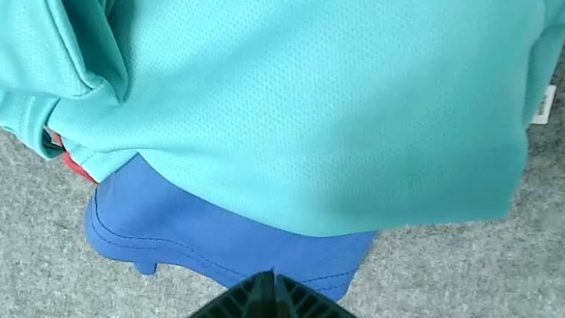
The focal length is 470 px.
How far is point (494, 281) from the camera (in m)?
0.224
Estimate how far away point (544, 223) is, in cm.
21.6
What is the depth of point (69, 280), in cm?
27.8
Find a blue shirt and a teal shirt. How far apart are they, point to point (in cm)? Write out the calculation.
Blue shirt: at (202, 229), depth: about 19.3 cm
Teal shirt: at (315, 89), depth: about 14.0 cm
Gap across the image: about 6.4 cm
Depth gap = 19.3 - 14.0 = 5.3 cm
Straight-line distance = sqrt(gap across the image^2 + depth gap^2) = sqrt(6.4^2 + 5.3^2) = 8.3 cm
